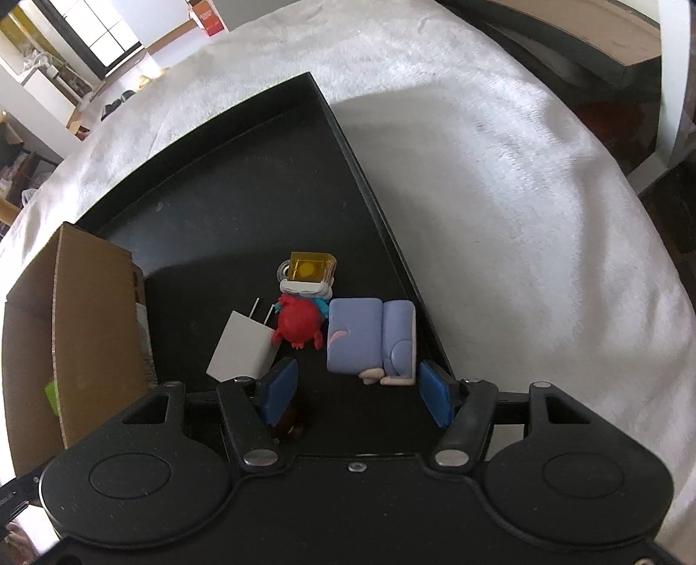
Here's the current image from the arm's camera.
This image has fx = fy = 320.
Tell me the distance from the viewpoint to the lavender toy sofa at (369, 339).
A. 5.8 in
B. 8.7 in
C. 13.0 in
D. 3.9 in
A

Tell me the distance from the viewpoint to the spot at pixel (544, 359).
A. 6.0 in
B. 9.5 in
A

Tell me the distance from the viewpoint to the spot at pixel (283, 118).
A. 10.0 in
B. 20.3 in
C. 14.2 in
A

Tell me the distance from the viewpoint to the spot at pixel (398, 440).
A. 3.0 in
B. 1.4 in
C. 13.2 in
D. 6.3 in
D

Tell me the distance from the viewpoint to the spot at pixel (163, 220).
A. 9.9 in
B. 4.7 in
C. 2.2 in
A

